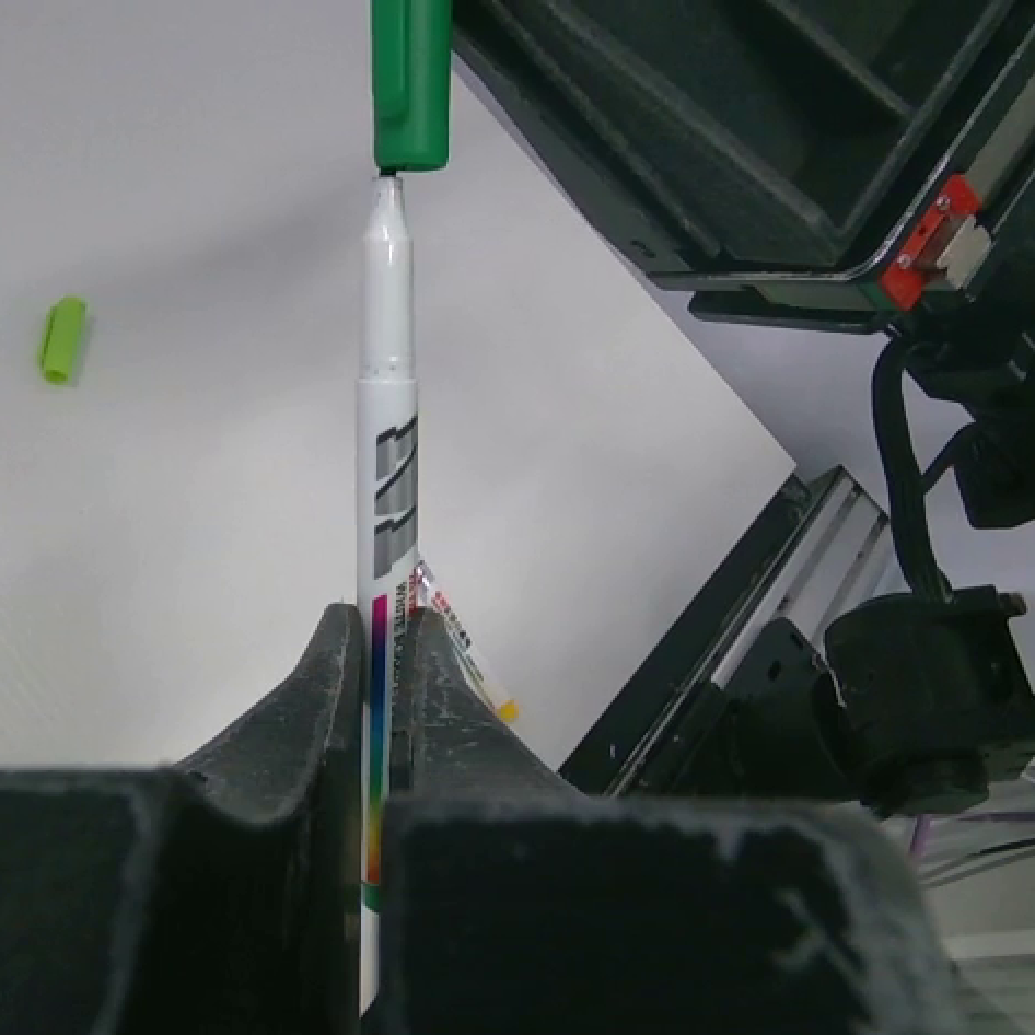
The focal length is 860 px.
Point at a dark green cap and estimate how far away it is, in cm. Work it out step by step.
Pixel: (423, 86)
Opposite edges: (373, 85), (449, 85)
Apparent size = 449 - 373 = 76 px
Real size ≈ 1.1 cm
Depth = focal length · real size / apparent size = 860 · 1.1 / 76 = 12.4 cm
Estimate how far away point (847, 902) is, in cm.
3.2
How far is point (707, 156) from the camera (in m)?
0.120
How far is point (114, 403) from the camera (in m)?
0.369
